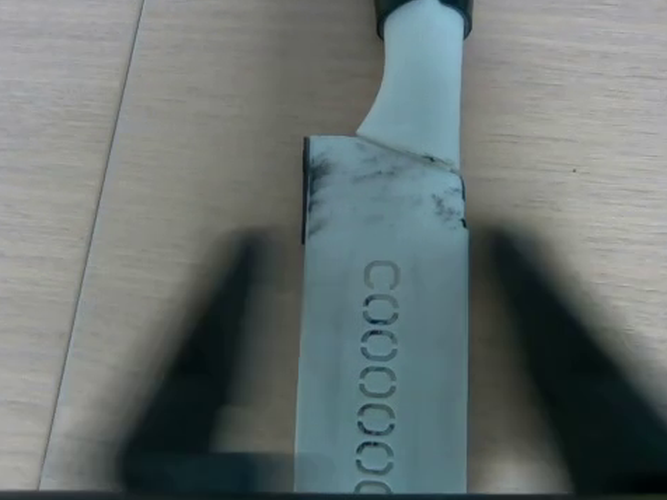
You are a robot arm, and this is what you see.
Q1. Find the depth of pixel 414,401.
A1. 4.4 in

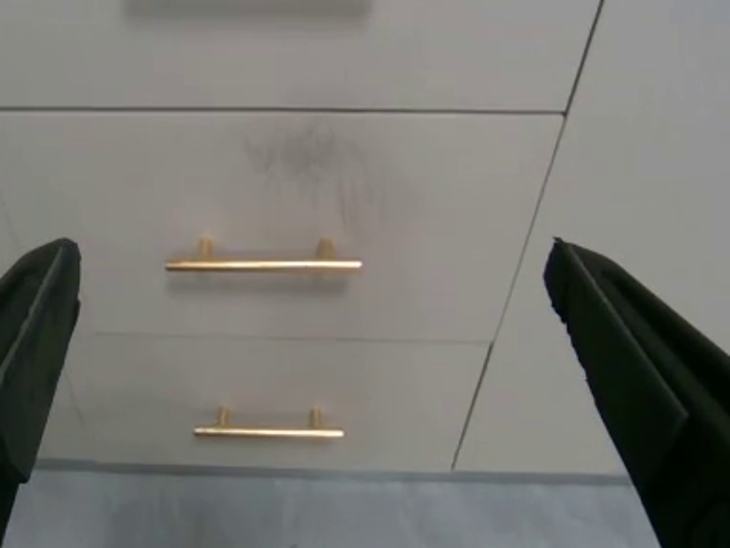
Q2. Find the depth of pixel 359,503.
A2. 30.2 in

